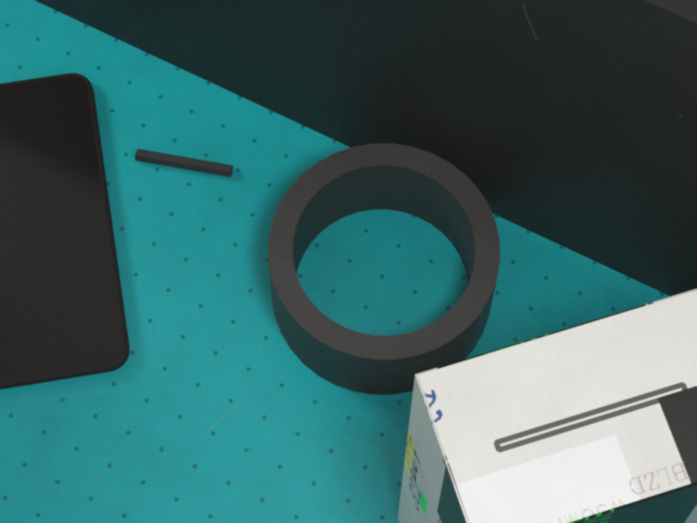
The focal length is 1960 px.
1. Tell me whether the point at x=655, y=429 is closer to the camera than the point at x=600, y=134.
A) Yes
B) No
A) Yes
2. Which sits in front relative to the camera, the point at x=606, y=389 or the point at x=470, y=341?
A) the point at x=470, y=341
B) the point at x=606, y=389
B) the point at x=606, y=389
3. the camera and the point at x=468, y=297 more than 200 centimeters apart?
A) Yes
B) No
B) No
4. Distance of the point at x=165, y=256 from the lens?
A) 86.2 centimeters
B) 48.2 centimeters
A) 86.2 centimeters
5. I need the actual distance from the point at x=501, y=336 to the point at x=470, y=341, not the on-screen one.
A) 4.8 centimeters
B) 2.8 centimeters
B) 2.8 centimeters
